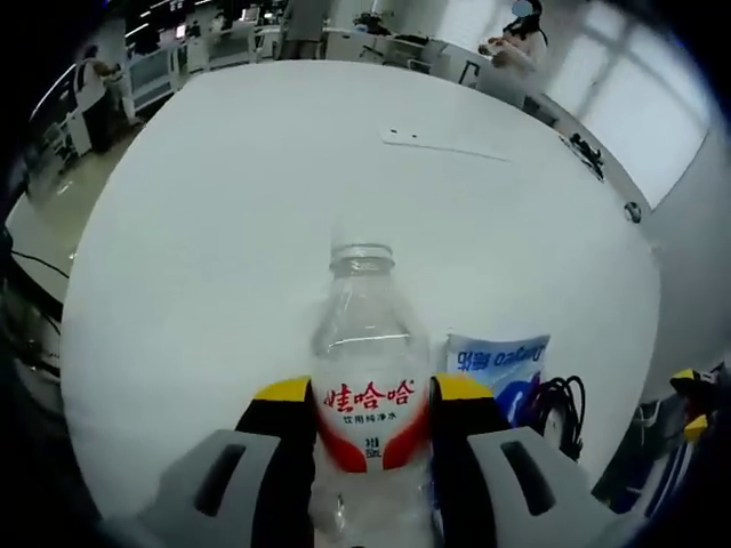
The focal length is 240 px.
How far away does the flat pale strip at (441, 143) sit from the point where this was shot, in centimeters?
35.0 cm.
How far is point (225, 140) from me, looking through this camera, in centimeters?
25.2 cm.
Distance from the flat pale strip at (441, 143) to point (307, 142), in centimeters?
21.7 cm.
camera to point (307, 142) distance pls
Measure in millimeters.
275 mm.
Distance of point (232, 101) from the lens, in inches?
12.6 in.
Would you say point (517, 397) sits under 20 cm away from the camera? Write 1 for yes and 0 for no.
1
